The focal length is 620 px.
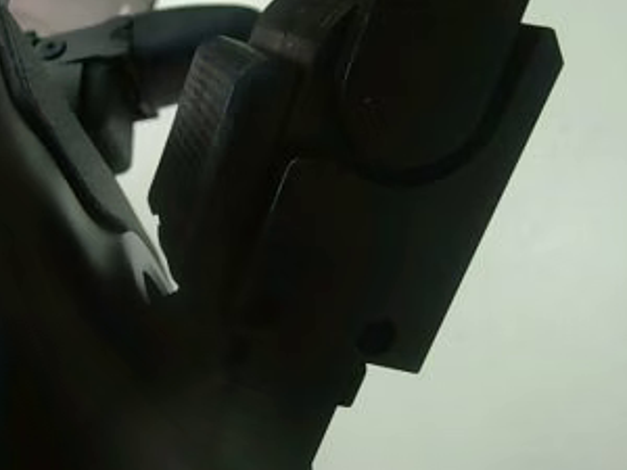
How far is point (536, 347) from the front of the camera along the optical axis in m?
0.226

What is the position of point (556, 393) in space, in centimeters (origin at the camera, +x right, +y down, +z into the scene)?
(7.2, 4.7, 22.0)

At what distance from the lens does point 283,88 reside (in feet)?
0.228

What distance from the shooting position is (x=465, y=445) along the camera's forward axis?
243mm

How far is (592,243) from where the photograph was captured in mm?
215

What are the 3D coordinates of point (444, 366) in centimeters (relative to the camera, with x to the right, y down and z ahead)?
(4.6, 4.6, 25.2)

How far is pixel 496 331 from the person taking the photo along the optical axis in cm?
23.8

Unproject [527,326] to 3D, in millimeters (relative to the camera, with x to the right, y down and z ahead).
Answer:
(68, 28, 229)

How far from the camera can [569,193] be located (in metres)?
0.221

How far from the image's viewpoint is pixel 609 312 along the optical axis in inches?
8.25

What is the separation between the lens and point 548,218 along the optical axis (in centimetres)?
22.6

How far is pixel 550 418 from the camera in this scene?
0.221m
